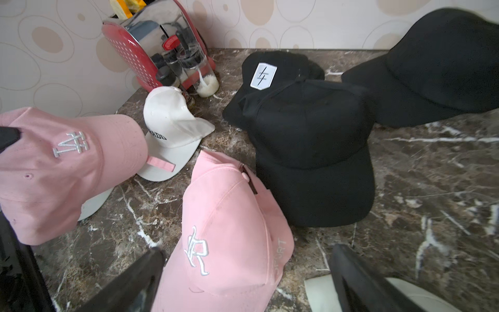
Estimate the white LA logo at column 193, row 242's position minus the fingertip point, component-wise along the camera axes x right, y down, z forward, in inches. Answer: (-2.5, 1.7, 4.1)
